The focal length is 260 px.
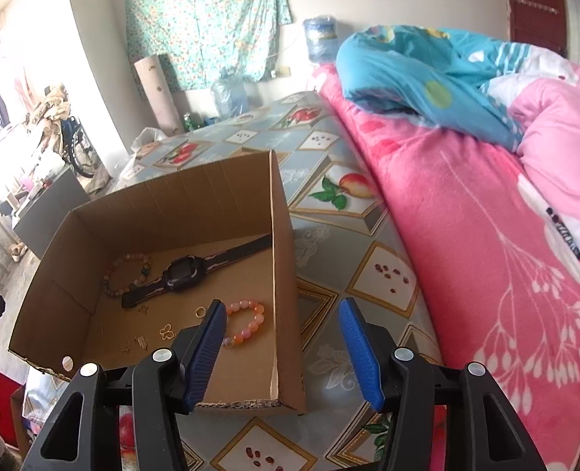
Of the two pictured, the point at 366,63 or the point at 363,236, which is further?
the point at 366,63

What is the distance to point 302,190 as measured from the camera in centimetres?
34.1

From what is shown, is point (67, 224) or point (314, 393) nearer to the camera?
point (314, 393)

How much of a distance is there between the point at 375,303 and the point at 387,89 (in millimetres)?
358

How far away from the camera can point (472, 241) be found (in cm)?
21.9

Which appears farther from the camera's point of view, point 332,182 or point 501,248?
point 332,182

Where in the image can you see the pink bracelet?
(246, 321)

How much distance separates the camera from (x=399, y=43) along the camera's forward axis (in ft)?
1.37

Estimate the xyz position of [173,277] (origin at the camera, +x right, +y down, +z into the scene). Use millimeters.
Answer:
(-135, 49, 274)

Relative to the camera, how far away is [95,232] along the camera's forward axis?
29.5 centimetres

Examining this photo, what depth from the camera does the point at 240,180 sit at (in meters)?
0.26

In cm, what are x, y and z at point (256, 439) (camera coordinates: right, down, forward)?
(-2.6, 16.7, 16.1)

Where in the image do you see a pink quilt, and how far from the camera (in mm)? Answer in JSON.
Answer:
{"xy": [487, 218], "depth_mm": 230}

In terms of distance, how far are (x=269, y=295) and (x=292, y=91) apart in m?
2.10

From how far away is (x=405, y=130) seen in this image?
14.67 inches

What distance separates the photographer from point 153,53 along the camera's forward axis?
1486mm

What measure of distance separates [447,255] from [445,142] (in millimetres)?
230

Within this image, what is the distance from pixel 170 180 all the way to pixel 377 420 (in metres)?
0.30

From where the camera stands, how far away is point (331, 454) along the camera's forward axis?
14.1cm
